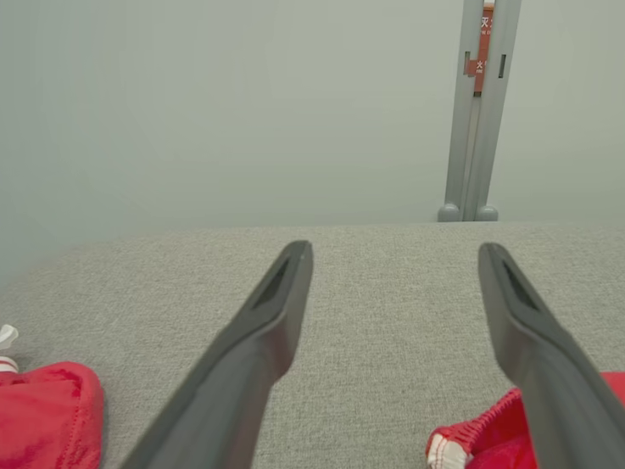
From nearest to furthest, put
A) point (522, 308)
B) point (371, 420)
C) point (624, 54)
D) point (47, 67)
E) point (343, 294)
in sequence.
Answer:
point (522, 308) < point (371, 420) < point (343, 294) < point (624, 54) < point (47, 67)

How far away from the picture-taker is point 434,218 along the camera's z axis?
2.449 feet

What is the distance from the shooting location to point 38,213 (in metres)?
0.80

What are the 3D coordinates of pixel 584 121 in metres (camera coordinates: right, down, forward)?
(0.451, -0.189, 0.623)

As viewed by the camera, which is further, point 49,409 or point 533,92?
point 533,92

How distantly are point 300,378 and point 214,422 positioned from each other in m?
0.20

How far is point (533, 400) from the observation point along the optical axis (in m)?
0.07

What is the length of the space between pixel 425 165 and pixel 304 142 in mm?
209

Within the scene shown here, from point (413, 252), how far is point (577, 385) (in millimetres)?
314

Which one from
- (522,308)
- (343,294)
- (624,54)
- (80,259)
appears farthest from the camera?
(624,54)

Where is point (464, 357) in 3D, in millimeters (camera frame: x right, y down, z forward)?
(97, 79, 253)

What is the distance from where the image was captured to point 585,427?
2.19 inches

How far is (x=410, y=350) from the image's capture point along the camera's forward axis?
26.3cm

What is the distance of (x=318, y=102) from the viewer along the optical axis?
663 mm

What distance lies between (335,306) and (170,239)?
0.697 ft

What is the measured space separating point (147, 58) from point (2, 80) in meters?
0.22

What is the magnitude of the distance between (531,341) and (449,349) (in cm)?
20.1

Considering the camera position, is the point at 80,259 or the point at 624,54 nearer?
the point at 80,259

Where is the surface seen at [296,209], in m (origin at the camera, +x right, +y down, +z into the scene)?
(-0.026, -0.046, 0.760)

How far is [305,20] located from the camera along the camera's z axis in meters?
0.61

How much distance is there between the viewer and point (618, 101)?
60.0cm

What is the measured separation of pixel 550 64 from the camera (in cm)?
58.7

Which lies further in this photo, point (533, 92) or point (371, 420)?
point (533, 92)
